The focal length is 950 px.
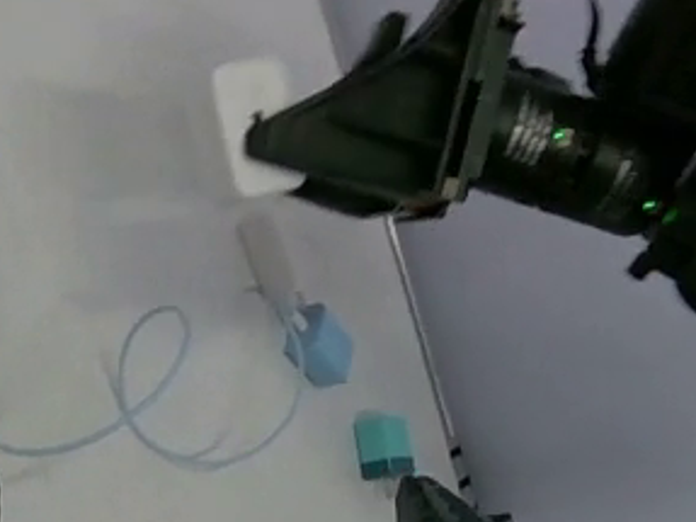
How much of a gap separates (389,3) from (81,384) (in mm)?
574

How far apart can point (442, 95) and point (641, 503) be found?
573mm

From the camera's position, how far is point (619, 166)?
0.453 m

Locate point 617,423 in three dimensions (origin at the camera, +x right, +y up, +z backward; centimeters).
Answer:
(23.7, -14.6, -86.6)

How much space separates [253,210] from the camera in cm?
66.9

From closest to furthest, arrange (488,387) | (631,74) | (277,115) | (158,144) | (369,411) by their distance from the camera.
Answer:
(277,115) → (631,74) → (158,144) → (369,411) → (488,387)

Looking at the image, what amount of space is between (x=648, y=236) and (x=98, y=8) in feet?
1.129

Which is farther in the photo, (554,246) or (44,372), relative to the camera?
(554,246)

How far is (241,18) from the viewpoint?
738mm

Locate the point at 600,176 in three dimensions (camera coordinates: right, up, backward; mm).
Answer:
(112, 37, -453)

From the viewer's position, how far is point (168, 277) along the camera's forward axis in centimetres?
56.6

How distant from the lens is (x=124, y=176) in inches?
22.02

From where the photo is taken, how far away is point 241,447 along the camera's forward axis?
58.1 cm

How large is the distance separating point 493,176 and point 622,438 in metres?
0.494

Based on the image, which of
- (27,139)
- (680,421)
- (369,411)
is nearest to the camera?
(27,139)

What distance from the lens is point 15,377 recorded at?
439 millimetres

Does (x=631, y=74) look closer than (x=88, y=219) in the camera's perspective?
Yes

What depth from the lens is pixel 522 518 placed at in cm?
90.5

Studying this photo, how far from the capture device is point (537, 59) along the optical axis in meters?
0.878

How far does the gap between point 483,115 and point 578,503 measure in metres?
0.570

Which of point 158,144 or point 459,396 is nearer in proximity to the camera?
point 158,144

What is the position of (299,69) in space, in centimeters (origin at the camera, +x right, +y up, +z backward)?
(-4.2, 15.4, -80.1)

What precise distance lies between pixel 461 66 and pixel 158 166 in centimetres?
24.7
